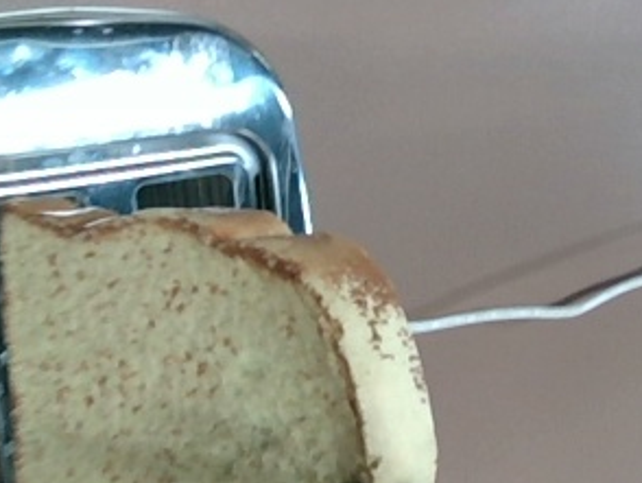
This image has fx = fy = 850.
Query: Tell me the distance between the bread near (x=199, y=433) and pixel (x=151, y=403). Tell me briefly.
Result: About 1.5 cm apart.
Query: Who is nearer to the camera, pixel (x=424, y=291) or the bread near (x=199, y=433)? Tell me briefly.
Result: The bread near (x=199, y=433), it seems.
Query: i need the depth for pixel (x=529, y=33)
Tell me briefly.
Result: Roughly 61.0 cm.
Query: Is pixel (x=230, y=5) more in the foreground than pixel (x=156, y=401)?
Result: no
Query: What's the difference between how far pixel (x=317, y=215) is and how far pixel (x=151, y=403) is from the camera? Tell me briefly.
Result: 33.9 cm.
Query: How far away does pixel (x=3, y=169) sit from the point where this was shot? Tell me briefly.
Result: 26.4 cm, roughly.
